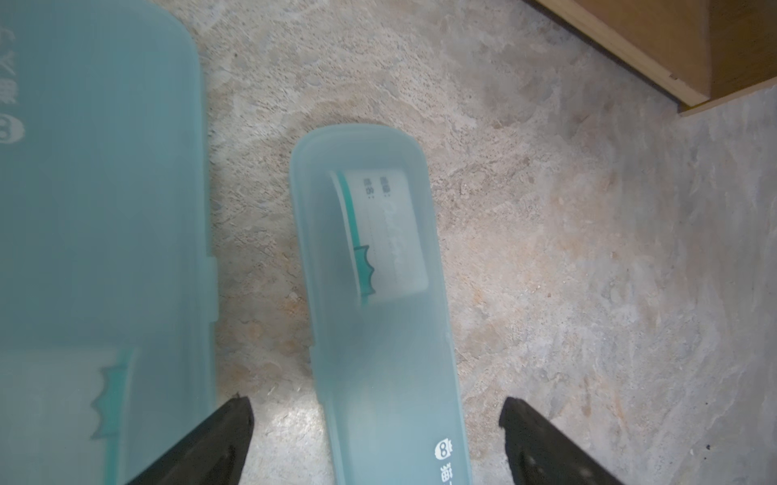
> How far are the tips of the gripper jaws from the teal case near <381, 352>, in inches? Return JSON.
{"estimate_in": 1.5}
